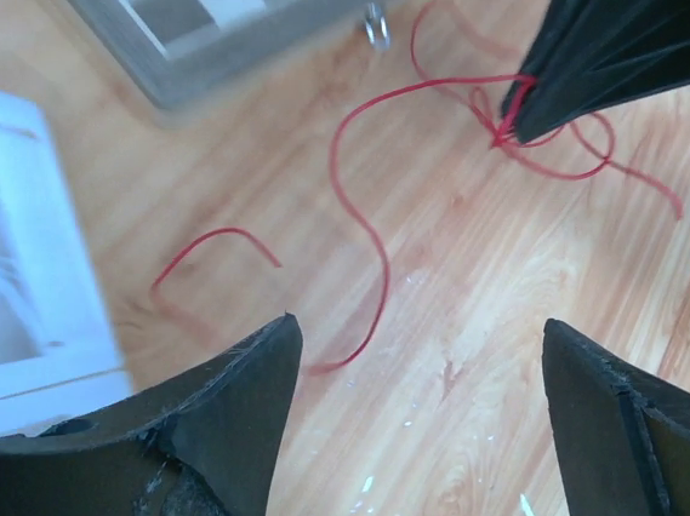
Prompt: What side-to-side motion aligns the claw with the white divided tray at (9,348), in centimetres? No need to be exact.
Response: left 14 cm

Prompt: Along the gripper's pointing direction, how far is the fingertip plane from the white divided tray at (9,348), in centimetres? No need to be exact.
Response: 1 cm

